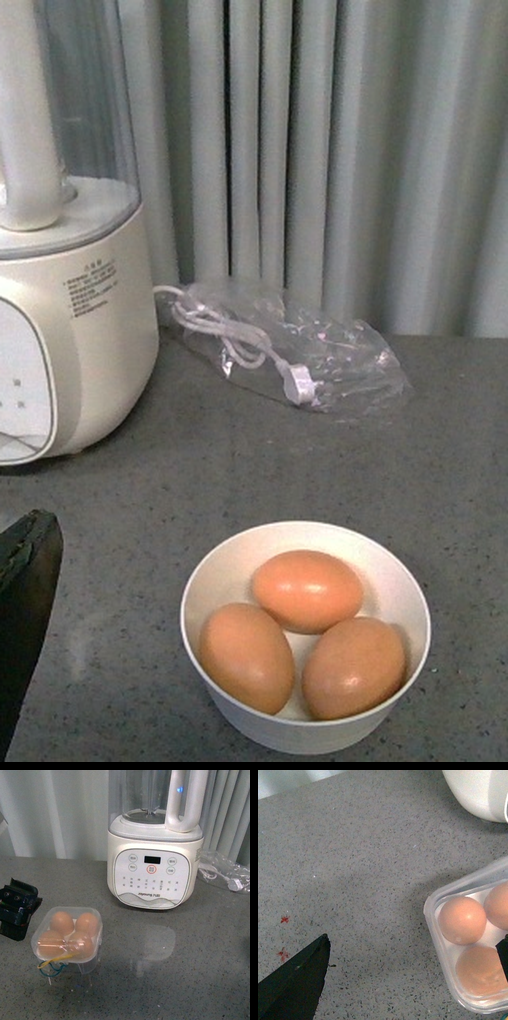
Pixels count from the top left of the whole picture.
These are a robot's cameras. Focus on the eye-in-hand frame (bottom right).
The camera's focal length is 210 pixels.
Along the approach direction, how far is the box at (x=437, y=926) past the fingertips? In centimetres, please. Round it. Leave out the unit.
8
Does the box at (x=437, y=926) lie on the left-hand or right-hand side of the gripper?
right
